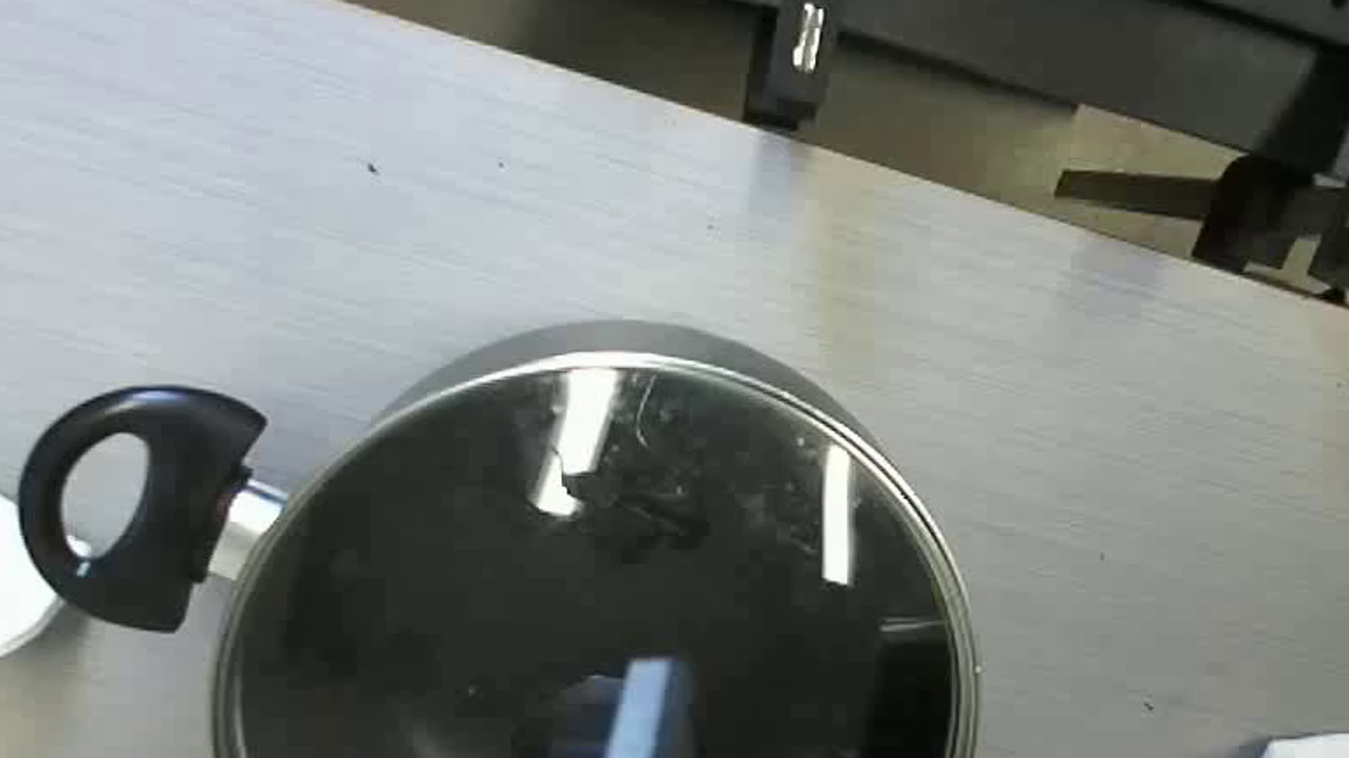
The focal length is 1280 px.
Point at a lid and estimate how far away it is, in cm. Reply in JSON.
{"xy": [608, 508], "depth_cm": 40.3}
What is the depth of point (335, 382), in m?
0.489
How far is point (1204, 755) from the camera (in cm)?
57.3
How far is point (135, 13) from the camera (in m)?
0.443
